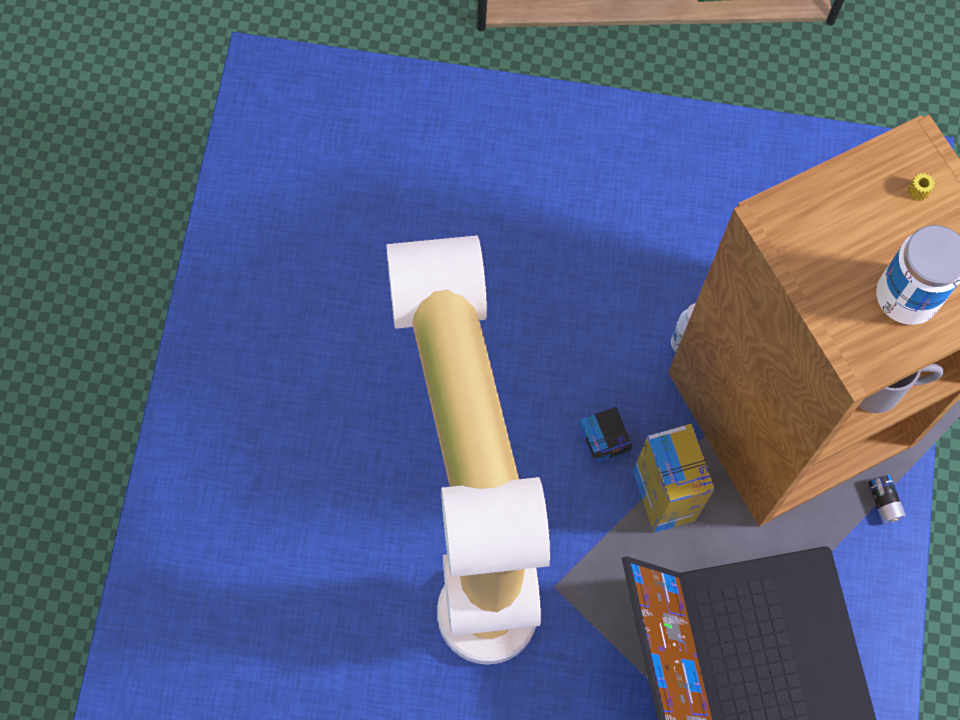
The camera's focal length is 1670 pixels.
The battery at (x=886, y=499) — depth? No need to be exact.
Roughly 2.3 metres.

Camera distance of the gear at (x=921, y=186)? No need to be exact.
Roughly 1.9 metres.

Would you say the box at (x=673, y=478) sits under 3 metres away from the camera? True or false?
True.

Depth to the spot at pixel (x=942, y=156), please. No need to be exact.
Roughly 1.9 metres.

